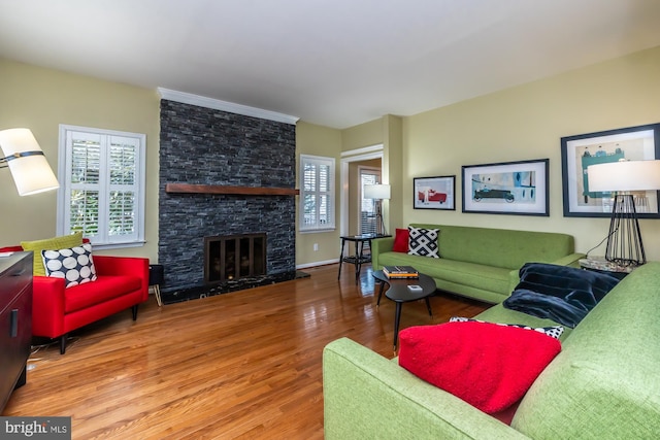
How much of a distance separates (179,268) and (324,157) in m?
3.07

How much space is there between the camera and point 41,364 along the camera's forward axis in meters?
2.13

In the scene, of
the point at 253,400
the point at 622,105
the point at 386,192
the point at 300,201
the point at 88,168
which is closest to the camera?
the point at 253,400

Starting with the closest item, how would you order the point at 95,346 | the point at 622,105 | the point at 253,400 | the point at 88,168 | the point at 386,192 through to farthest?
the point at 253,400 < the point at 95,346 < the point at 622,105 < the point at 88,168 < the point at 386,192

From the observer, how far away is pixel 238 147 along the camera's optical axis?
4359mm

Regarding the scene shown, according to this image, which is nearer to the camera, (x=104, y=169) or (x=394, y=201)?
(x=104, y=169)

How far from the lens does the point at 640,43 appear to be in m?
2.65

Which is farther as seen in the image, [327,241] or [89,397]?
[327,241]

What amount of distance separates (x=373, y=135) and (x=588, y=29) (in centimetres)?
300

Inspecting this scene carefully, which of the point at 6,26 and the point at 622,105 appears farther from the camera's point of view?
the point at 622,105

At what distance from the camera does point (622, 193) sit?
2.72m

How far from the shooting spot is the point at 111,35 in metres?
2.53

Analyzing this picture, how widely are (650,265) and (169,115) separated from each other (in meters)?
4.72

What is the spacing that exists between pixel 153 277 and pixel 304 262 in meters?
2.55

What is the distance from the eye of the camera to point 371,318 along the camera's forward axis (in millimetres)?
2955

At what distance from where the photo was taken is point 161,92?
12.0 feet

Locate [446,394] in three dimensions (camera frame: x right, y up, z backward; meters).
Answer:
(0.31, -0.47, -0.79)

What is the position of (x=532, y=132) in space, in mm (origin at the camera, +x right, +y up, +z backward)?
(2400, 1038, -3455)

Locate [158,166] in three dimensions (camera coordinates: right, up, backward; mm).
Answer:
(-2245, 701, -3814)

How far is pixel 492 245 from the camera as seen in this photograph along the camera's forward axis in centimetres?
356

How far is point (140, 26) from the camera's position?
2404 millimetres

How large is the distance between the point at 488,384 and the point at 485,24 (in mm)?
2689

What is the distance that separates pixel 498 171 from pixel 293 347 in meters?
3.27
